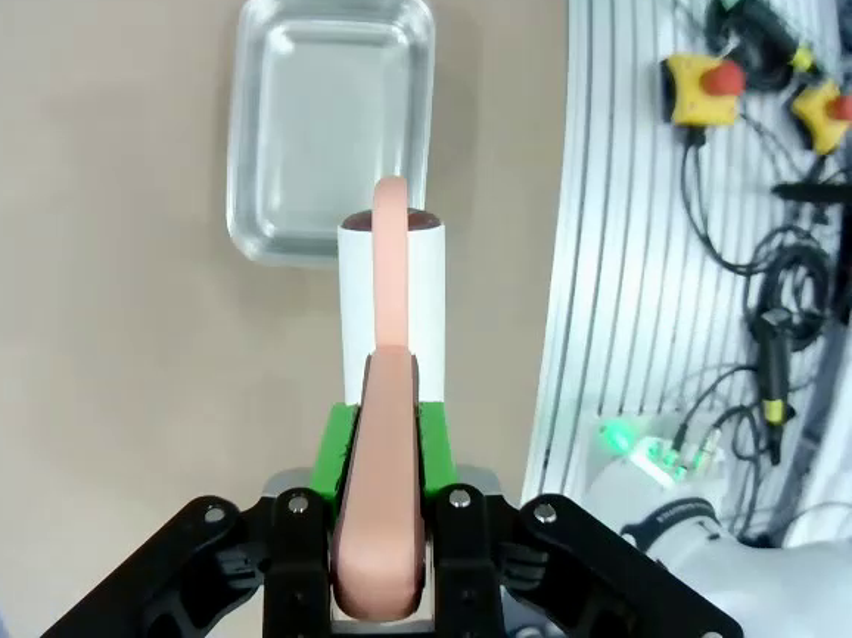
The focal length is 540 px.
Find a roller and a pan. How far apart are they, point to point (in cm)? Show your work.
Roller: at (394, 292), depth ≈ 17.6 cm
Pan: at (329, 114), depth ≈ 34.1 cm
Difference across the image ≈ 12.4 cm
Depth difference = 34.1 − 17.6 = 16.5 cm
Total distance = √(difference across the image² + depth difference²) = √(12.4² + 16.5²) = 20.6 cm
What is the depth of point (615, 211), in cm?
55.8
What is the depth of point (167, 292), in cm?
39.7
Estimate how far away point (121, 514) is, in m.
0.430
